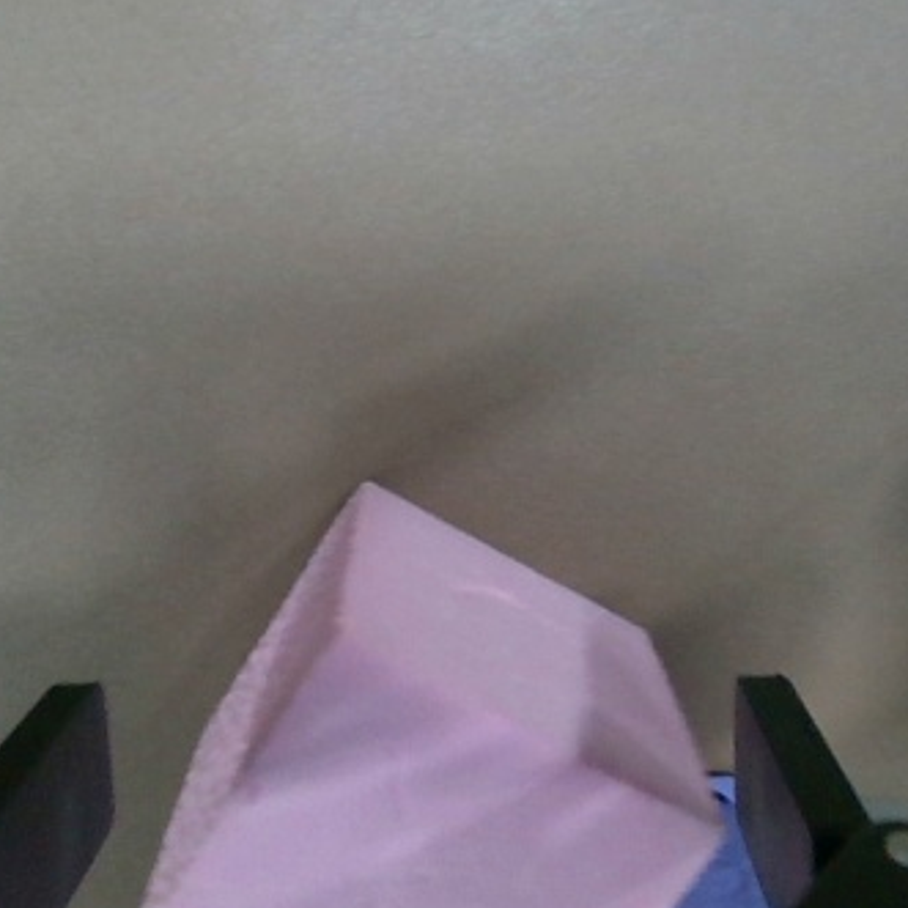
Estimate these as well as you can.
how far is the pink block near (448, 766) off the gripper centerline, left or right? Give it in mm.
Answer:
right: 5
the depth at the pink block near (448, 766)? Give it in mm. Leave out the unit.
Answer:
124
